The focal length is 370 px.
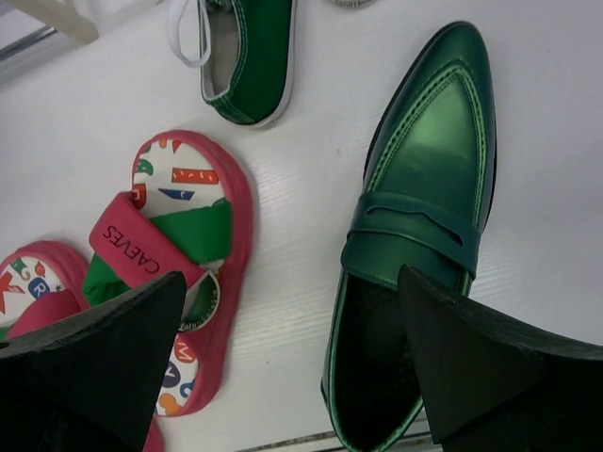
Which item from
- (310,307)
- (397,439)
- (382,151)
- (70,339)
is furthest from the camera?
(310,307)

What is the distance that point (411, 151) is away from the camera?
25.5cm

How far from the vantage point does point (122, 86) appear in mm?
342

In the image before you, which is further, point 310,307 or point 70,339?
point 310,307

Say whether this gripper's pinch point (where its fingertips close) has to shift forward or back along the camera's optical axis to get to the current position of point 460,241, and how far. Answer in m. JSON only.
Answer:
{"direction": "forward", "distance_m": 0.091}

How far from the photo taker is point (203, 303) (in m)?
0.285

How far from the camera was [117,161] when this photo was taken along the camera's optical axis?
350mm

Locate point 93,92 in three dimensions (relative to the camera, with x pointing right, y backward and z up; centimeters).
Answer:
(-19.7, -34.7, 12.8)

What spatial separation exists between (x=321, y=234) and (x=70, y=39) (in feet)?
0.980

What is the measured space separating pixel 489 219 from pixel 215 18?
258mm

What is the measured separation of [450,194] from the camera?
0.247 meters

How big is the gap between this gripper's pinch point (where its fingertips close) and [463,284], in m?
0.147

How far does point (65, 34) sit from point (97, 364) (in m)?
0.352

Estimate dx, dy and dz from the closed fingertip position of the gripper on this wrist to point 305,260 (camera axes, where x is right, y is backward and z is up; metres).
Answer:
(0.007, -0.180, -0.009)

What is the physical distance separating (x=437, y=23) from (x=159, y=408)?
398 mm

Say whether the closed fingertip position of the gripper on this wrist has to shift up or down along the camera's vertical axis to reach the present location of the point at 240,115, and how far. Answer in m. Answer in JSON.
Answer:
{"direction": "up", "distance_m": 0.103}

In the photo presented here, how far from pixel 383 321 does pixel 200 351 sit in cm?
15.3

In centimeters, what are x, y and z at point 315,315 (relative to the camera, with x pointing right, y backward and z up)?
(1.1, -33.3, -7.8)

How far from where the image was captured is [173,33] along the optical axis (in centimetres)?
22.0

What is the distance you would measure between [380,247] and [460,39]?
151 millimetres

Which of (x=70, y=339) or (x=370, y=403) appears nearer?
(x=70, y=339)

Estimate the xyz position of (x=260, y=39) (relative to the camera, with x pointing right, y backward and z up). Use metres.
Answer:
(-0.031, -0.270, 0.139)

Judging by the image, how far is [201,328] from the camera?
0.975 feet

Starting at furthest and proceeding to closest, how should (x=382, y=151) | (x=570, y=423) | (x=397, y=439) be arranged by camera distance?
(x=382, y=151) > (x=397, y=439) > (x=570, y=423)

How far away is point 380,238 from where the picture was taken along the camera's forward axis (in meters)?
0.236

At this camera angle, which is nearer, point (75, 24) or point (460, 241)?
point (460, 241)

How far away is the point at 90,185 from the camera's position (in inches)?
14.06
